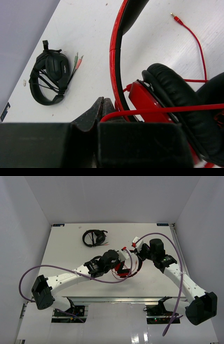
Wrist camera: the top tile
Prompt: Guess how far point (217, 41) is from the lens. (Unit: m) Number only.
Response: 0.265

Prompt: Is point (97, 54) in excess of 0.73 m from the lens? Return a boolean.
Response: false

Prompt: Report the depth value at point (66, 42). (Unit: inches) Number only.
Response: 19.0

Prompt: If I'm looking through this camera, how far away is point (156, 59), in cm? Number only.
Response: 32.2

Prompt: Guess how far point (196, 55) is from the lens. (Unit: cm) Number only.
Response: 28.1

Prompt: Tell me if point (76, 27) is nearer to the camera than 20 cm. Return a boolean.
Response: false

